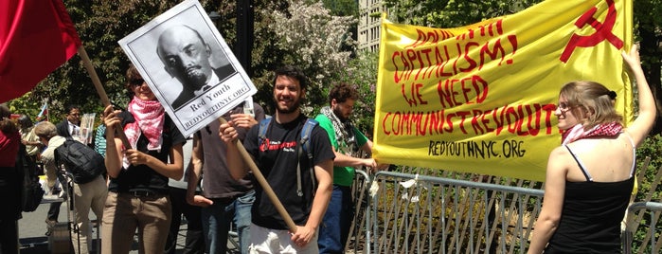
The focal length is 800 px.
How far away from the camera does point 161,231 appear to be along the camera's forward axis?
214 inches

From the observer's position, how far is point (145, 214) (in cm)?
535

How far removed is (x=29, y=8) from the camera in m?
5.23

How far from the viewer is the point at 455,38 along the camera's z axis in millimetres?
5703

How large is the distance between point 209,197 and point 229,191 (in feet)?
0.55

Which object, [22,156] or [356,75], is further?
[356,75]

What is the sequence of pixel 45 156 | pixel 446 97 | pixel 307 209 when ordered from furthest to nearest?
pixel 45 156 > pixel 446 97 > pixel 307 209

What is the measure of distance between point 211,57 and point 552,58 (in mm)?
2078

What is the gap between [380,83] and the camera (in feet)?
21.7

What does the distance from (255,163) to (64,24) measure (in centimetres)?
172

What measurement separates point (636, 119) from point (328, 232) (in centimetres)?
295

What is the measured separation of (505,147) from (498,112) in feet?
0.82

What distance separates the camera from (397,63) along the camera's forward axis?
21.0ft

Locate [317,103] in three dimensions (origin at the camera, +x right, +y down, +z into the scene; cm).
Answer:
(-62, -109, 3738)

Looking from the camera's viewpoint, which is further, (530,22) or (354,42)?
(354,42)

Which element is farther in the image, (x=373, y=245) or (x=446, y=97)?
(x=373, y=245)

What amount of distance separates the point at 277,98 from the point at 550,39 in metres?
1.72

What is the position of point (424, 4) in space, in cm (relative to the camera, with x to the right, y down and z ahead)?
(275, -359, 2331)

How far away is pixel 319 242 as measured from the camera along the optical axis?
6367 mm

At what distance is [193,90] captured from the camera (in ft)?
15.7

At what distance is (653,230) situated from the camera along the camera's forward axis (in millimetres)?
4496

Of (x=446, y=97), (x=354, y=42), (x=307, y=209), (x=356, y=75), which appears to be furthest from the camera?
(x=354, y=42)

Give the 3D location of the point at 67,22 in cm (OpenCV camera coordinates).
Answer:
(-179, -71, 543)
